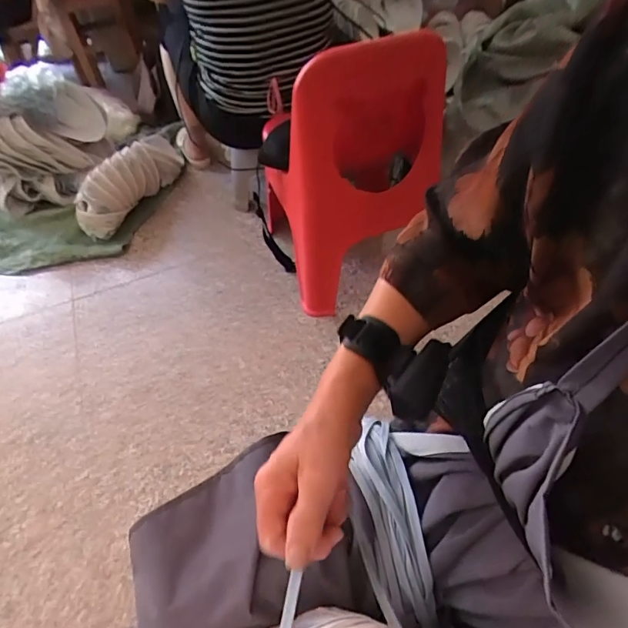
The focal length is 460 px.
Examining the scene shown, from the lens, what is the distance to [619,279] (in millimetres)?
231

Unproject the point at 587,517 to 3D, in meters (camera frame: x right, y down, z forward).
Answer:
(0.156, 0.116, 0.261)

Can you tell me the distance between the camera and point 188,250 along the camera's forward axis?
4.369ft

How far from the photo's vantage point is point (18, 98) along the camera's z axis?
4.452ft

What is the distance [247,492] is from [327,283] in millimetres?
756

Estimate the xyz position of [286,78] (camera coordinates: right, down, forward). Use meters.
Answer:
(-0.071, -0.611, 1.193)

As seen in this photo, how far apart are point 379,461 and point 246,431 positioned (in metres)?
0.58

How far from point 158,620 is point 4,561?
0.66m

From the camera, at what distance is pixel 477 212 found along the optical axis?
0.34 meters

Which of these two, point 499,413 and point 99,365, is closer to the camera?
point 499,413

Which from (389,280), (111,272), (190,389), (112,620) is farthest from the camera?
(111,272)

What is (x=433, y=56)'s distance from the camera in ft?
2.78

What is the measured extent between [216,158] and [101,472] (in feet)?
3.70

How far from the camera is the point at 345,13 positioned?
5.277ft

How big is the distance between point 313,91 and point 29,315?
932 millimetres

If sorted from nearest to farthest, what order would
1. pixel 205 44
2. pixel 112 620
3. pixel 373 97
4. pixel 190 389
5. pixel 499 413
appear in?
pixel 499 413 → pixel 112 620 → pixel 373 97 → pixel 190 389 → pixel 205 44

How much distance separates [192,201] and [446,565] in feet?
4.61

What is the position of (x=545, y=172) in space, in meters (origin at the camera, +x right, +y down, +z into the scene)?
(0.129, -0.078, 0.255)

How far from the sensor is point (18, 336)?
115.5 centimetres

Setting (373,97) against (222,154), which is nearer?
(373,97)

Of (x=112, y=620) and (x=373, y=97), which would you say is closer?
(x=112, y=620)

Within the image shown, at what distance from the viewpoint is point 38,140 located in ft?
4.59

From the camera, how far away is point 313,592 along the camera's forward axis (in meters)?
0.38
